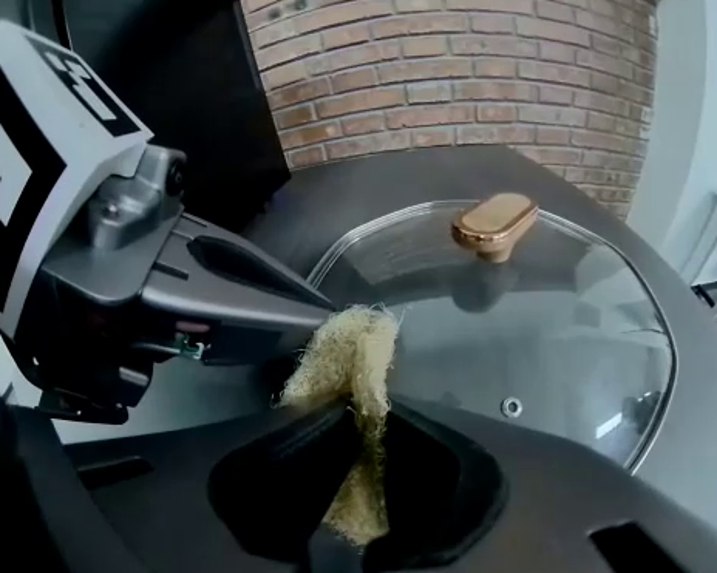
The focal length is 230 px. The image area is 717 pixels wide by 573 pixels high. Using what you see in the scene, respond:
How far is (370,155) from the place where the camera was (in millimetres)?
610

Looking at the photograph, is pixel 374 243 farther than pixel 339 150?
No

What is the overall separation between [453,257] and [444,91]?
1.816 feet

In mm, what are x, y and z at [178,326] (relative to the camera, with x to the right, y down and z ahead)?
(-71, 16, 79)

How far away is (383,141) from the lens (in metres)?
0.585

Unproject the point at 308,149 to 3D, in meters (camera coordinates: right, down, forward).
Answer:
(-0.151, -0.406, 0.622)

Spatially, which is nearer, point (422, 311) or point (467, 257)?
point (422, 311)

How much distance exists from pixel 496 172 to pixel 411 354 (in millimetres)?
410

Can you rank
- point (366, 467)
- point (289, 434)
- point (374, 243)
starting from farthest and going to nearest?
1. point (374, 243)
2. point (366, 467)
3. point (289, 434)

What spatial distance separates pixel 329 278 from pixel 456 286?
11.9 centimetres

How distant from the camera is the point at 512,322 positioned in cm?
15.0

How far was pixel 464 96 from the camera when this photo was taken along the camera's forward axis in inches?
18.49

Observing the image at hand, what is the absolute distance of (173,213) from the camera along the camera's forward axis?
0.347 ft

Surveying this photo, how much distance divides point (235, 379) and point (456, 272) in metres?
0.205

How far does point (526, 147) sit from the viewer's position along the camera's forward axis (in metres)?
0.522

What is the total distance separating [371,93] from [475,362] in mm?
664

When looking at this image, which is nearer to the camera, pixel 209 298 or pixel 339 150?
pixel 209 298

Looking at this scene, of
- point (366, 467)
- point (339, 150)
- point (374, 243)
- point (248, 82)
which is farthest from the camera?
point (339, 150)

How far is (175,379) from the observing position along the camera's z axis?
171 mm

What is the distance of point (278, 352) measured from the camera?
10.9 centimetres

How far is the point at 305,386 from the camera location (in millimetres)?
116

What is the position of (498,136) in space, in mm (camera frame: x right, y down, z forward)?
(392, -419, 522)

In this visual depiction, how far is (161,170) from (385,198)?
31.6cm
